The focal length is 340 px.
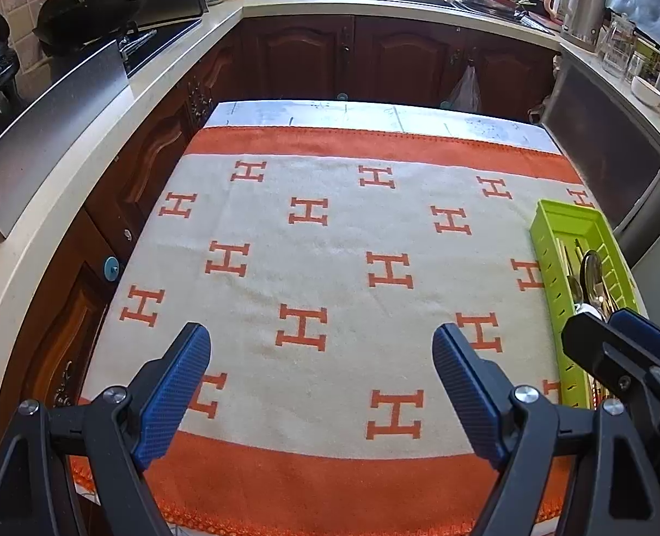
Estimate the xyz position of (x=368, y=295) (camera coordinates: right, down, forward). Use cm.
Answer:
(3.8, 2.7, 32.9)

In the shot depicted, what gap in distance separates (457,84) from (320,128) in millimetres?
736

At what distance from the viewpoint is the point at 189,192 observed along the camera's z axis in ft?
1.341

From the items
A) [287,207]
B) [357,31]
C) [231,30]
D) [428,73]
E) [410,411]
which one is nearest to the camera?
[410,411]

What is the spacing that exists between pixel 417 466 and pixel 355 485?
0.052 meters

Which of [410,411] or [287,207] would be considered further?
[287,207]

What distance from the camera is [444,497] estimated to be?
218 millimetres

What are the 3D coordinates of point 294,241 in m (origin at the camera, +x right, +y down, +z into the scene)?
(-0.038, -0.029, 0.365)

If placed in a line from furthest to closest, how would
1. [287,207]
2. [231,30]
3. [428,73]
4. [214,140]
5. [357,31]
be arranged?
[428,73], [357,31], [231,30], [214,140], [287,207]

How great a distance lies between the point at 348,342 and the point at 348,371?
29mm

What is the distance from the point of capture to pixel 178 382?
92 millimetres

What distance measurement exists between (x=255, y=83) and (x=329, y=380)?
100.9 cm

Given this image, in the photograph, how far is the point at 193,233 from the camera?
369 millimetres

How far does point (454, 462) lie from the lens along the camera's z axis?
9.25 inches

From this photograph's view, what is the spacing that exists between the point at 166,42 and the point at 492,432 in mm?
820

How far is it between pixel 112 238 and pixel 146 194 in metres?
0.118

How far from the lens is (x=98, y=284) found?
387mm

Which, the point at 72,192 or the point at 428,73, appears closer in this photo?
the point at 72,192

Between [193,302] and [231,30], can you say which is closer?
[193,302]

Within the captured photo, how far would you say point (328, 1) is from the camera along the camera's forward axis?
0.751m

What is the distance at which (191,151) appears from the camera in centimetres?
46.0

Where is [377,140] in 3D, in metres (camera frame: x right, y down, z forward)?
(0.073, -0.192, 0.477)

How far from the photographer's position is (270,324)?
0.309m
